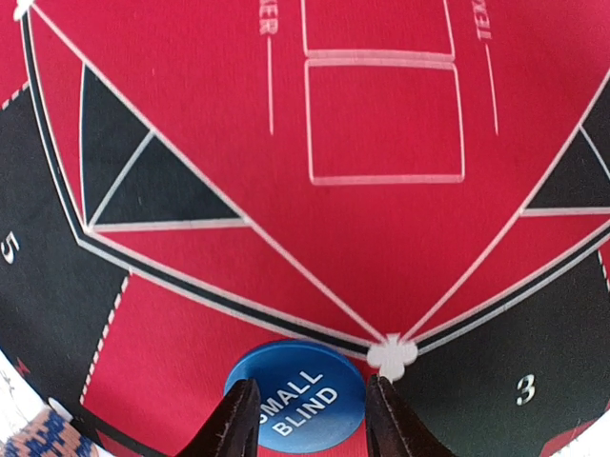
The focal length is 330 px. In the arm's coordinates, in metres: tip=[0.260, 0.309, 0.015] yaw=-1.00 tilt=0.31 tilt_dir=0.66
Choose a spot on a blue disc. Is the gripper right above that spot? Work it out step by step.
Blue disc: pixel (297, 400)
Where the gripper would land: (311, 389)
Gap right in the image ≈ -0.005 m
Gap up in the image ≈ -0.004 m
Image right, in the arm's axes = (cos(yaw), sin(yaw)) = (cos(-1.00), sin(-1.00)) = (0.540, -0.841)
Image up, in the arm's axes = (-sin(yaw), cos(yaw)) = (0.841, 0.540)
Move = gap right × image right + gap up × image up = -0.005 × (0.540, -0.841) + (-0.004) × (0.841, 0.540) = (-0.006, 0.002) m
New position = tip + move = (0.260, 0.309) + (-0.006, 0.002) = (0.254, 0.311) m
Distance to move = √((-0.006)² + 0.002²) = 0.006 m
Lined up (within 0.02 m)? 0.006 < 0.02, so yes
